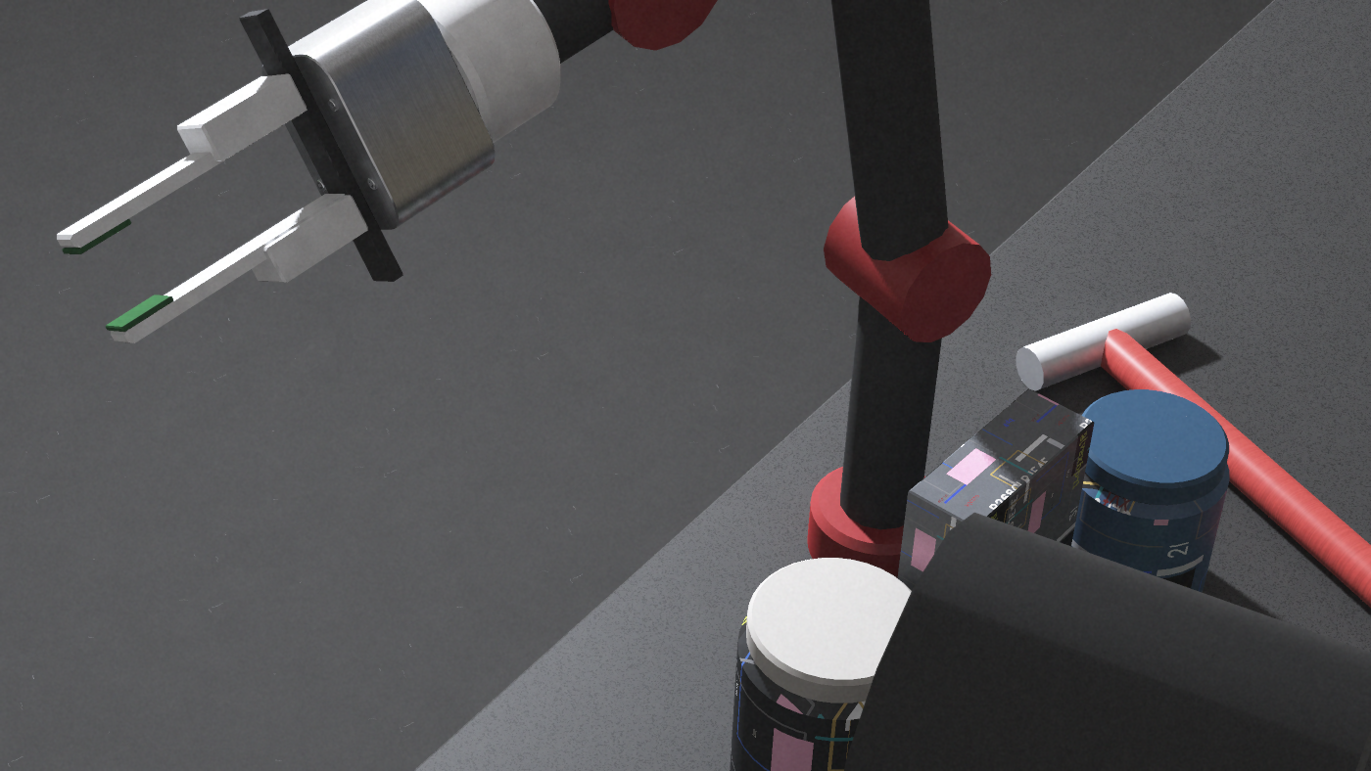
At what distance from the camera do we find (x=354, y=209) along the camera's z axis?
89.0 cm

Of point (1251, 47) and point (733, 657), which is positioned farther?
point (1251, 47)

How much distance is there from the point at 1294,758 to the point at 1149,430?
0.631 metres

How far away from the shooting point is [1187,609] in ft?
1.904

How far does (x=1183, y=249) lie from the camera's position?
4.788ft

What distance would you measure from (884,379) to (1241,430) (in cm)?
29.1

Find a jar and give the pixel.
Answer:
[810, 662]

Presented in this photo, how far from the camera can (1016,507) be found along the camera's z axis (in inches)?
41.01

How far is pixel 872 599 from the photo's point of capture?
41.03 inches

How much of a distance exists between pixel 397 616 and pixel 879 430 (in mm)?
1192

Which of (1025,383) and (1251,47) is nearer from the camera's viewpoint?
(1025,383)

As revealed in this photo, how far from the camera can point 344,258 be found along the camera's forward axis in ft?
8.923

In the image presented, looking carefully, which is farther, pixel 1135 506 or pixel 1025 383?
pixel 1025 383

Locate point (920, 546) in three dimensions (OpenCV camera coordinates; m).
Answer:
(0.107, 0.073, 1.045)

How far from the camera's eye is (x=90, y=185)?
282.1cm

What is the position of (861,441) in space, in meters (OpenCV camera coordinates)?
(0.090, 0.029, 1.170)

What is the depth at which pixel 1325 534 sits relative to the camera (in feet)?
4.016

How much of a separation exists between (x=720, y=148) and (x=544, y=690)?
6.005 feet
